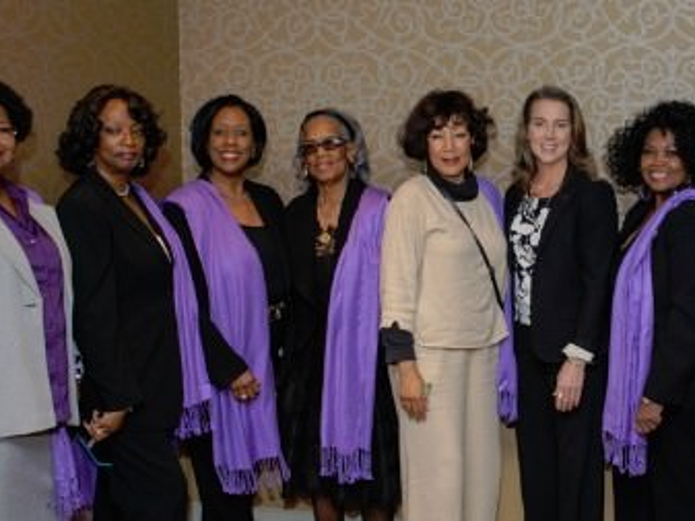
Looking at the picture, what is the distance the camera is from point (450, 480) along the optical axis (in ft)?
8.64

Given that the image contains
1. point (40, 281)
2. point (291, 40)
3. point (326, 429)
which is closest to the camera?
point (40, 281)

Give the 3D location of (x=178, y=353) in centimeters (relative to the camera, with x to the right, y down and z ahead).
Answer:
(-43, 24, 266)

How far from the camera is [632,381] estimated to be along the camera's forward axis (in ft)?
8.41

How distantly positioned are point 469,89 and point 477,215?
0.77 meters

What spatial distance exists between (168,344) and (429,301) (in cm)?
68

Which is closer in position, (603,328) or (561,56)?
(603,328)

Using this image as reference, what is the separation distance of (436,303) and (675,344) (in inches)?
24.1

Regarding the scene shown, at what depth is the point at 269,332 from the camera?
115 inches

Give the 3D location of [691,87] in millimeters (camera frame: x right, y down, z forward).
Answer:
(1072, -541, 3037)

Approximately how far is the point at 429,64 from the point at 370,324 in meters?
0.97

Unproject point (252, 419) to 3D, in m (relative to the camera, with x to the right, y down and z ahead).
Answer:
(-0.27, 0.45, 2.91)

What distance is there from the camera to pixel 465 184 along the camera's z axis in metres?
2.67

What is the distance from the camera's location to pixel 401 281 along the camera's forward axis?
2.59m

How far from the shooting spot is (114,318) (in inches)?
97.0

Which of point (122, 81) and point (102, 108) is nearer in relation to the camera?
point (102, 108)

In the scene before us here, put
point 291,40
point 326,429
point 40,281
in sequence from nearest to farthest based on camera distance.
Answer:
point 40,281 → point 326,429 → point 291,40

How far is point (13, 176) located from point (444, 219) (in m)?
1.22

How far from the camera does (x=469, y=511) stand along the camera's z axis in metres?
2.71

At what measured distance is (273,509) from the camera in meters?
3.52

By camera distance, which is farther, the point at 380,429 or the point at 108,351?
the point at 380,429

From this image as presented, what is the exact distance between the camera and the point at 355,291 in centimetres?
285

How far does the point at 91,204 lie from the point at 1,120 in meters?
0.32
